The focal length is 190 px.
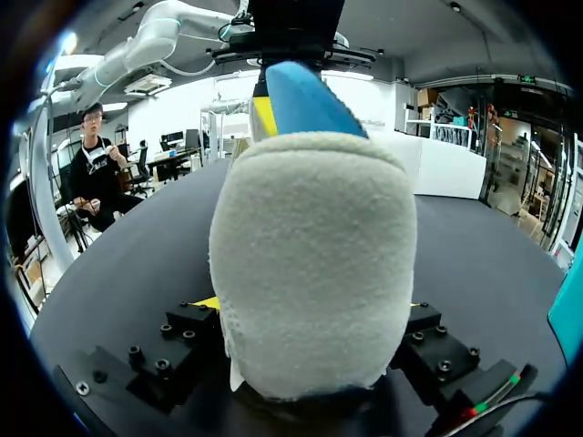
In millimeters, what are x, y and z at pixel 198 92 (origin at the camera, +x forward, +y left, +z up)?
(3457, 2733, 3366)

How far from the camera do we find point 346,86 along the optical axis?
3.643 meters

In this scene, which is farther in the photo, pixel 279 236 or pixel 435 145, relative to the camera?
pixel 435 145

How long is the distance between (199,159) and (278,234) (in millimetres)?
2464

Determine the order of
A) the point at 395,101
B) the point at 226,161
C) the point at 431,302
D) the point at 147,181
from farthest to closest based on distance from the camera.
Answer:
the point at 395,101 → the point at 147,181 → the point at 226,161 → the point at 431,302

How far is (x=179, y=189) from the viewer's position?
1.387 ft

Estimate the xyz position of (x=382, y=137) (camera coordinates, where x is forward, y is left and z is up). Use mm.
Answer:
(535, -247, 280)

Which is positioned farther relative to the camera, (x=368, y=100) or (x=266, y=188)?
(x=368, y=100)

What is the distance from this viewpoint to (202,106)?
56.07 inches

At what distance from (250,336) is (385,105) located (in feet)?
17.132

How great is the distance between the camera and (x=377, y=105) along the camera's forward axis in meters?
3.804

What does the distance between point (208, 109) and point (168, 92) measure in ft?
13.134

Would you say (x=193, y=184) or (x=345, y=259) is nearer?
(x=345, y=259)

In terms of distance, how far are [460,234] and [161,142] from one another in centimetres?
478.5

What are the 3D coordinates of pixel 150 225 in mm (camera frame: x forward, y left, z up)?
(250, 264, -2)

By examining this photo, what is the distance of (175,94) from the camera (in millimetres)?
3289

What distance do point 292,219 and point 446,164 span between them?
50.5cm

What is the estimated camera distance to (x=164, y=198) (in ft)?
1.218

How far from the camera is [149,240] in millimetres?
210

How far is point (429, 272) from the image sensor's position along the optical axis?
17.2cm

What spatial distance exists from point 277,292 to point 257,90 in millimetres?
119

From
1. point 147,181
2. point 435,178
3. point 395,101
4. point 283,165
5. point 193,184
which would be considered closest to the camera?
point 283,165

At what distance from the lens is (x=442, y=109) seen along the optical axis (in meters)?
2.435
